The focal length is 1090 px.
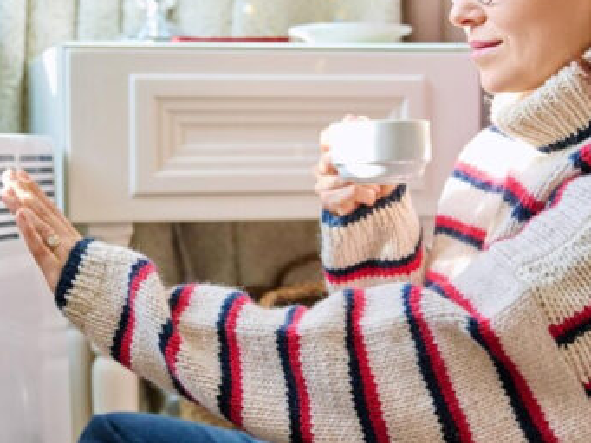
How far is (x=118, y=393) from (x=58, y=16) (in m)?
0.64

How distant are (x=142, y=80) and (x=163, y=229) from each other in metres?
0.52

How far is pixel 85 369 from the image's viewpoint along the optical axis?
1.59 metres

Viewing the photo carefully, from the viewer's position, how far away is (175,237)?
1900 mm

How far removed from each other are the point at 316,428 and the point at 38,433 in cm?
44

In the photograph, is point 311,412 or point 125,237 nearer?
point 311,412

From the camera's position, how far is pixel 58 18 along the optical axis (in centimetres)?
174

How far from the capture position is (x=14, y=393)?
0.95m

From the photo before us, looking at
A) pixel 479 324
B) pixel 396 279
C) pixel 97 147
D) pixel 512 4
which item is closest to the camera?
pixel 479 324

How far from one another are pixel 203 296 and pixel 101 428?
362mm

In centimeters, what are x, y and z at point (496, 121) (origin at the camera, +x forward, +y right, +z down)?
(83, 15, -8)

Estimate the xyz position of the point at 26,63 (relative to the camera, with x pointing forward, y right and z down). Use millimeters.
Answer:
(1744, -432, -255)

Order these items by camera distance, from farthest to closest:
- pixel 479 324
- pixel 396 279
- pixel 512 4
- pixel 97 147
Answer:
1. pixel 97 147
2. pixel 396 279
3. pixel 512 4
4. pixel 479 324

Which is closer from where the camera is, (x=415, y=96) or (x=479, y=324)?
(x=479, y=324)

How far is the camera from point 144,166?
4.53ft

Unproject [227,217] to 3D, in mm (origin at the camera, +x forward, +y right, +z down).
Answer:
(1429, -88, -6)

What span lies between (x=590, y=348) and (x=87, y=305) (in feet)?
1.02

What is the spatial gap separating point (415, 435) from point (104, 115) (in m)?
0.83

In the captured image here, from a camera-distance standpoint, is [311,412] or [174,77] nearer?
[311,412]

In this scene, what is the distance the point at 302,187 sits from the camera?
143 centimetres

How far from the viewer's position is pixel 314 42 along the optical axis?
153 centimetres

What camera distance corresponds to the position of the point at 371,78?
1.44m

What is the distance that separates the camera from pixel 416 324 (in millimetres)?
652
